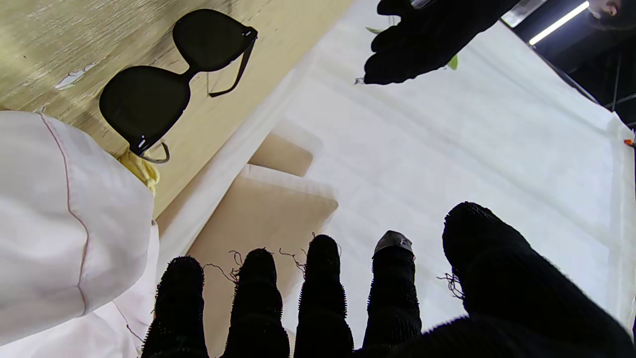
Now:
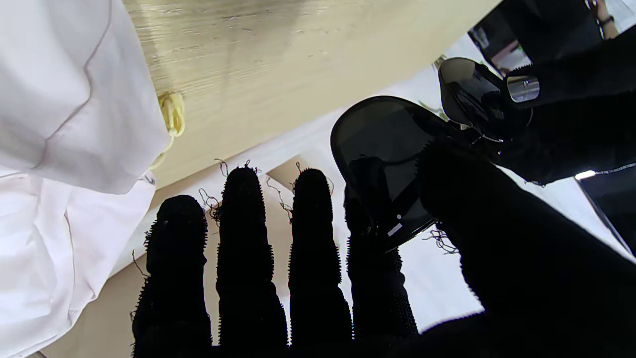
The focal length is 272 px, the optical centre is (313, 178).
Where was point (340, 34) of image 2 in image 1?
[263, 14]
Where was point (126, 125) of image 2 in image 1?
[119, 221]
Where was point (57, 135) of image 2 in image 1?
[83, 277]
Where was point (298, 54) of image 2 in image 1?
hidden
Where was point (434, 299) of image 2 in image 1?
[431, 214]
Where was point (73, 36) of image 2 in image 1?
[50, 198]
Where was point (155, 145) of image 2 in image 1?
[145, 212]
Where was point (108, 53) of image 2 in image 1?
[77, 181]
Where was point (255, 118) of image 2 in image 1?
[216, 123]
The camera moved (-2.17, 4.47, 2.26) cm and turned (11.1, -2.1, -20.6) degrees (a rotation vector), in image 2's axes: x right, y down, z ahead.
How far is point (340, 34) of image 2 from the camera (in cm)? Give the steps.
Match in image 1: (263, 14)
Lens distortion: small
With the camera's turn undone = (263, 14) rotated by (-11.1, 2.1, 20.6) degrees = (323, 74)
Shift in y = 74 - 34 = 40 px
Pixels from centre = 74 - 178 = -104 px
Depth = (focal length * move down - pixels from centre * move ahead) / shift = (272 * 4.47 - (-104) * 2.26) / 40 = (1215.84 - (-235.04)) / 40 = 1450.88 / 40 = 36.3 cm
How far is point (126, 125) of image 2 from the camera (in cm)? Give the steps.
Match in image 1: (119, 221)
Lens distortion: small
With the camera's turn undone = (119, 221) rotated by (-11.1, 2.1, 20.6) degrees = (117, 203)
Shift in y = 203 - 125 = 78 px
Pixels from centre = 203 - 178 = 25 px
Depth = (focal length * move down - pixels from centre * move ahead) / shift = (272 * 4.47 - 25 * 2.26) / 78 = (1215.84 - 56.5) / 78 = 1159.34 / 78 = 14.9 cm
